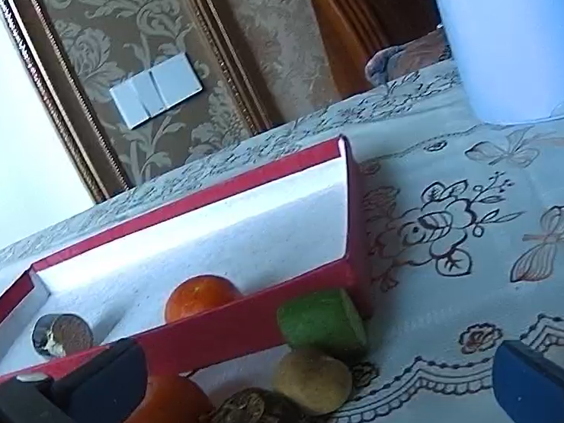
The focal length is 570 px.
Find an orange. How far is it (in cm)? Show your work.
Pixel: (203, 293)
Edges: (165, 305), (232, 283)
Size in pixels = √((232 - 165)² + (305 - 283)²) = 71 px
Physical size ≈ 3.8 cm
Distance = focal length × physical size / size in pixels = 570 × 3.8 / 71 = 30.5 cm
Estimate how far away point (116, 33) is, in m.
1.036
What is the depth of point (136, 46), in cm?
106.1
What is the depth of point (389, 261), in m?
0.307
